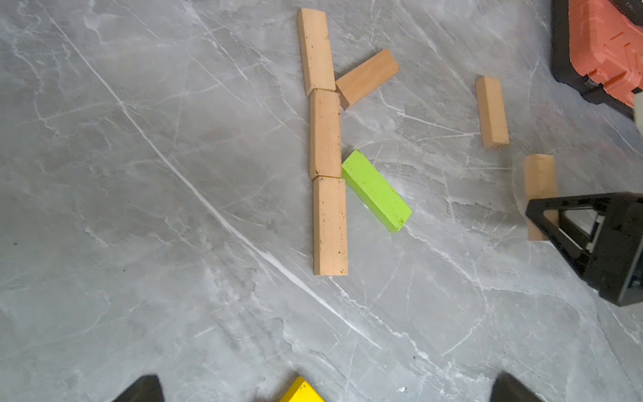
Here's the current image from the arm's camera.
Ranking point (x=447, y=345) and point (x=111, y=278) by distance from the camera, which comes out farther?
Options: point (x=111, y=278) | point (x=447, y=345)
point (x=447, y=345)
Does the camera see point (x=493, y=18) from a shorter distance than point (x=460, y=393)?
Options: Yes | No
No
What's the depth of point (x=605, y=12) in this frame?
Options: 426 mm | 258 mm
426 mm
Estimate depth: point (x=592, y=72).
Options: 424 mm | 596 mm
424 mm
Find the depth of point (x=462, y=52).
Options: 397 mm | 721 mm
397 mm
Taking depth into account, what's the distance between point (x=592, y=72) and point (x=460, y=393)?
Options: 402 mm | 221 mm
402 mm
